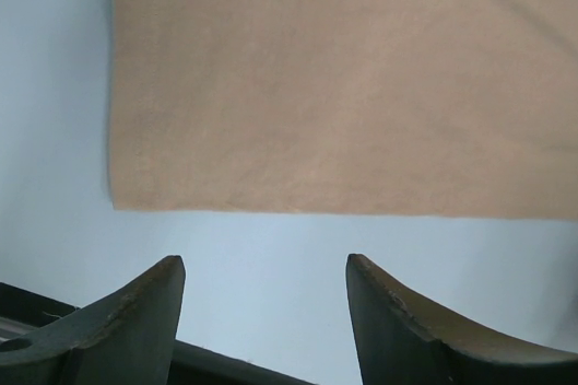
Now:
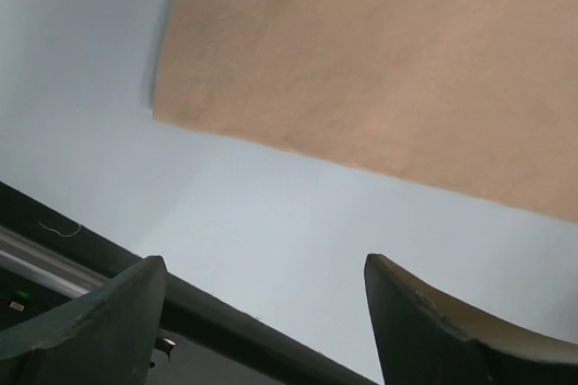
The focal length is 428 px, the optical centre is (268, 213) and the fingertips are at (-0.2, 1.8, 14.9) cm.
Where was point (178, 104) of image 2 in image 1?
[132, 193]
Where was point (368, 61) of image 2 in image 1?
[282, 125]
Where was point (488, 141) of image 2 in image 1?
[411, 165]
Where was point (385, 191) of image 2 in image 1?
[331, 228]
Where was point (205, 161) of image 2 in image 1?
[167, 234]
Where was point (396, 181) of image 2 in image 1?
[338, 216]
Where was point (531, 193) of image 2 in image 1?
[467, 201]
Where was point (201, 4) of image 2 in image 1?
[132, 114]
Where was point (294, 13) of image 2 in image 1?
[209, 103]
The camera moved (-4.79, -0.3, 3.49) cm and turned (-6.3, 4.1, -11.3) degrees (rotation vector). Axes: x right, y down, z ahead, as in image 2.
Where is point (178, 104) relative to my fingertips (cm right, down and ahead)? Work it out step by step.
In image 1: (132, 193)
Lens distortion: small
Corrected for the turn = (132, 193) rotated by (6.3, -4.1, 11.3) degrees = (107, 114)
Disparity in x = 107 - 178 = -71 px
Pixels from centre = 107 - 268 = -161 px
Depth = (focal length * move right - pixels from centre * move ahead) / disparity = (428 * (-4.79) - (-161) * 3.49) / (-71) = (-2050.12 - (-561.89)) / (-71) = -1488.23 / (-71) = 21.0 cm
Right of the camera = (x - centre x) * depth / focal length = (178 - 268) * 21.0 / 428 = -4.4 cm
Down from the camera = (y - centre y) * depth / focal length = (104 - 213) * 21.0 / 428 = -5.3 cm
Offset = (right, down, depth) - fingertips = (-4.4, -5.3, 21.0) - (-0.2, 1.8, 14.9) = (-4.2, -7.1, 6.1) cm
Between the fingers? no
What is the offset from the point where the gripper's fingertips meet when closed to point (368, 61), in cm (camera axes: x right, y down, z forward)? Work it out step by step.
In image 1: (282, 125)
Lens distortion: small
Corrected for the turn = (282, 125) rotated by (6.3, -4.1, 11.3) degrees = (274, 77)
Disparity in x = 274 - 368 = -94 px
Pixels from centre = 274 - 268 = 6 px
Depth = (focal length * move right - pixels from centre * move ahead) / disparity = (428 * (-4.79) - 6 * 3.49) / (-94) = (-2050.12 - 20.94) / (-94) = -2071.06 / (-94) = 22.0 cm
Right of the camera = (x - centre x) * depth / focal length = (368 - 268) * 22.0 / 428 = 5.1 cm
Down from the camera = (y - centre y) * depth / focal length = (61 - 213) * 22.0 / 428 = -7.8 cm
Offset = (right, down, depth) - fingertips = (5.1, -7.8, 22.0) - (-0.2, 1.8, 14.9) = (5.3, -9.6, 7.1) cm
Between the fingers? no
